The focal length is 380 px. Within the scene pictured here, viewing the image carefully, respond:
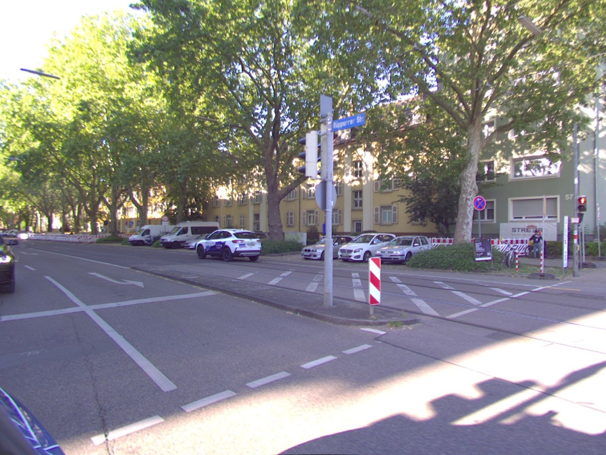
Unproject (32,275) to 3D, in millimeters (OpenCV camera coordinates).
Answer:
(-10968, 1888, 15873)

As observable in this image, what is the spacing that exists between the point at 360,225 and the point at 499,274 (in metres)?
22.4

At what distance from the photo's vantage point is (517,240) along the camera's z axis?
2481 centimetres

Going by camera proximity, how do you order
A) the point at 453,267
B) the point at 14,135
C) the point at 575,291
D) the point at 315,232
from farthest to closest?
the point at 14,135, the point at 315,232, the point at 453,267, the point at 575,291

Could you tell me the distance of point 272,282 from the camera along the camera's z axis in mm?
12150

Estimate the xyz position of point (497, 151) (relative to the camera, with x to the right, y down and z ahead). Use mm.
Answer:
(14128, -5343, 26828)

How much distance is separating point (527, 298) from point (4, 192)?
329 ft

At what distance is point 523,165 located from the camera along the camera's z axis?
84.6 ft

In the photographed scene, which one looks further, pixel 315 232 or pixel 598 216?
pixel 315 232

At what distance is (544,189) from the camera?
24.5 m

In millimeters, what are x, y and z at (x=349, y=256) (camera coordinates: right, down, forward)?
(2551, 1520, 20400)

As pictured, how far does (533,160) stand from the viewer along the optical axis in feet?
90.5

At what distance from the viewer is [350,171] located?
3758cm

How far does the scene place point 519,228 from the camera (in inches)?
974

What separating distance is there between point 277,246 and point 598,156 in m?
21.6

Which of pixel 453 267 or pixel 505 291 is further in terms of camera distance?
pixel 453 267

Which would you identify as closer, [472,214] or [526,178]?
[472,214]

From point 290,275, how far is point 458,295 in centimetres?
655

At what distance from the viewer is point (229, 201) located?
180 feet

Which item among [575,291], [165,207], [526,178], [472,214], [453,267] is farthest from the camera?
[165,207]

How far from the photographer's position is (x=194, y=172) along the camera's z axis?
33.6m

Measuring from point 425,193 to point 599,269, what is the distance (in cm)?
1240

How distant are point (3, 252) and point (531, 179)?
27.9 metres
